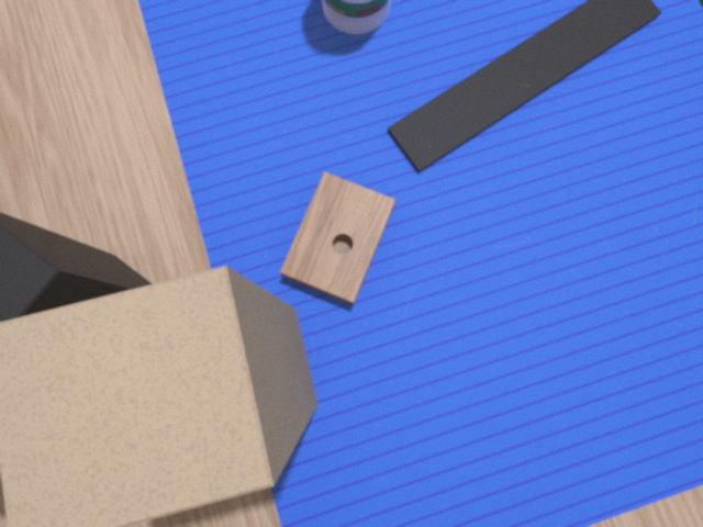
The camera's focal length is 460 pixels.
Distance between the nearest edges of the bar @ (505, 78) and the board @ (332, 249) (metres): 0.03
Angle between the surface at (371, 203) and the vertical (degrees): 90
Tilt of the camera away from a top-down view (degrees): 10
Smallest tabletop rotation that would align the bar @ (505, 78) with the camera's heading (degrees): 56
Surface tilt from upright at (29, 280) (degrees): 90
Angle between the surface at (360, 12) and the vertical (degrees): 1
